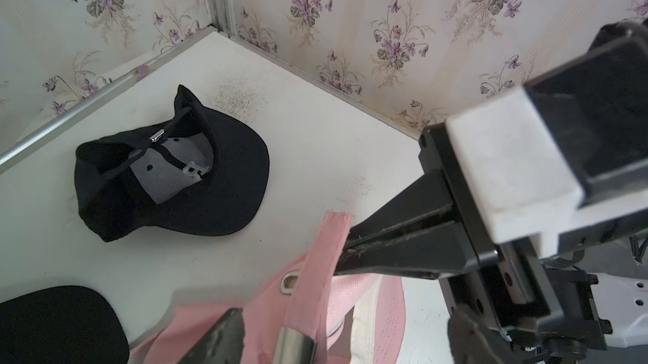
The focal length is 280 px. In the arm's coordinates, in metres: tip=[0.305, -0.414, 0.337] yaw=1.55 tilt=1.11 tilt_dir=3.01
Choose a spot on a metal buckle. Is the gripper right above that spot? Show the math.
Metal buckle: pixel (294, 354)
Where the gripper would land: (332, 334)
Error right in the image ≈ -0.016 m
Error up in the image ≈ -0.007 m
Image right, in the arm's axes = (cos(yaw), sin(yaw)) = (cos(1.55), sin(1.55)) = (0.021, 1.000)
Image up, in the arm's axes = (-sin(yaw), cos(yaw)) = (-1.000, 0.021)
Move = error right · image right + error up · image up = -0.016 · (0.021, 1.000) + (-0.007) · (-1.000, 0.021) = (0.007, -0.016) m
Target = tip + move = (0.305, -0.414) + (0.007, -0.016) = (0.312, -0.430) m
Length of the move = √(0.007² + (-0.016)²) = 0.017 m
Lined up (within 0.02 m)? 0.017 < 0.02, so yes
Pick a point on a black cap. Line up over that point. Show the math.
Black cap: pixel (178, 174)
Where the gripper would land: (332, 334)
Error right in the image ≈ -0.205 m
Error up in the image ≈ 0.224 m
Image right, in the arm's axes = (cos(yaw), sin(yaw)) = (cos(1.55), sin(1.55)) = (0.021, 1.000)
Image up, in the arm's axes = (-sin(yaw), cos(yaw)) = (-1.000, 0.021)
Move = error right · image right + error up · image up = -0.205 · (0.021, 1.000) + 0.224 · (-1.000, 0.021) = (-0.228, -0.200) m
Target = tip + move = (0.305, -0.414) + (-0.228, -0.200) = (0.077, -0.614) m
Length of the move = √((-0.228)² + (-0.200)²) = 0.303 m
Lined up already (within 0.02 m)? 0.303 ≥ 0.02, so no
